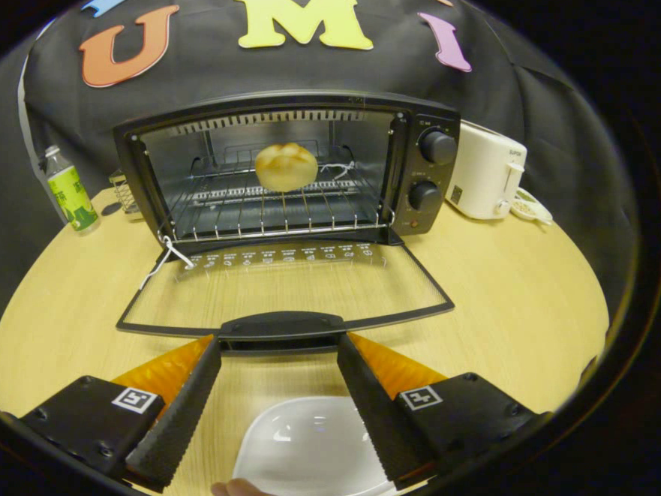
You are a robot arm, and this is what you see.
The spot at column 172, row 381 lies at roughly 0.08 m from the camera.
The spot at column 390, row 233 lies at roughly 0.28 m from the camera.
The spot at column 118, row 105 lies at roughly 0.32 m from the camera.
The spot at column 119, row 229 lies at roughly 0.30 m from the camera.
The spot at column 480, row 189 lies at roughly 0.32 m from the camera.
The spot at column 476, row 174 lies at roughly 0.31 m from the camera.
